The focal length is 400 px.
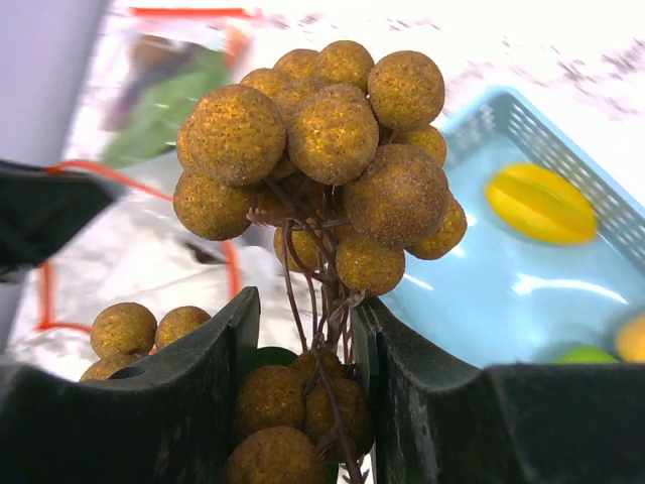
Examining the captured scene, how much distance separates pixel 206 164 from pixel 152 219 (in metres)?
0.530

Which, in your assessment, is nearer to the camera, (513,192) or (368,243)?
(368,243)

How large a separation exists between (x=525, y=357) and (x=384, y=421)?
351 mm

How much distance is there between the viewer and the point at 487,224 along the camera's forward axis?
1.299 ft

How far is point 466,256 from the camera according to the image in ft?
1.314

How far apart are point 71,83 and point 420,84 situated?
2.559 feet

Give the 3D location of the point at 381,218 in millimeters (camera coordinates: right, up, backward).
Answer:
(15, 7, -102)

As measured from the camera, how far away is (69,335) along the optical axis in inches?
24.56

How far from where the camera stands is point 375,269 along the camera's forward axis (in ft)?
0.381

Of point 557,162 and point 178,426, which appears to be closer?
point 178,426

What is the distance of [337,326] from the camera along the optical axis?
0.137 meters

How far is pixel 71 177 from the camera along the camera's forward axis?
0.914 feet

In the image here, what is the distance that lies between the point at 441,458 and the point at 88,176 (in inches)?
12.36

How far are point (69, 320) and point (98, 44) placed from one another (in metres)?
0.463

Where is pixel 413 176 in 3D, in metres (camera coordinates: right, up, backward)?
(0.022, 0.017, -0.099)

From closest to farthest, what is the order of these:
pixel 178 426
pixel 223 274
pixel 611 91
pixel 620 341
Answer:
pixel 178 426
pixel 620 341
pixel 611 91
pixel 223 274

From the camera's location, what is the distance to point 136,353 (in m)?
0.134

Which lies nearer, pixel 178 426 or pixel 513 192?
pixel 178 426

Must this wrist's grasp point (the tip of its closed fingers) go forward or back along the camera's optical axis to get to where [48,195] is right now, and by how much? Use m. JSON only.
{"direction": "forward", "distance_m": 0.122}

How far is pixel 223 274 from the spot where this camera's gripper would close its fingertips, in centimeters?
39.1

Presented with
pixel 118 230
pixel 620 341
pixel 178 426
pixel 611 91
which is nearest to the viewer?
pixel 178 426

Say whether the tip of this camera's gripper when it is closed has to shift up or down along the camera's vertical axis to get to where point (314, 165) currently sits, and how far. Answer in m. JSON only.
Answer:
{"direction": "up", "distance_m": 0.037}

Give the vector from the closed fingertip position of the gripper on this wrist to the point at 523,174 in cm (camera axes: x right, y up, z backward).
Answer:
(18.4, 7.9, -20.1)

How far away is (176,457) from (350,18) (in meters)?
0.526

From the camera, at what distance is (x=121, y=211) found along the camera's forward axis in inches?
23.86

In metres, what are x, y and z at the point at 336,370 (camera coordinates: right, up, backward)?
(0.004, -0.038, -0.119)

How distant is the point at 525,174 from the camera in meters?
0.349
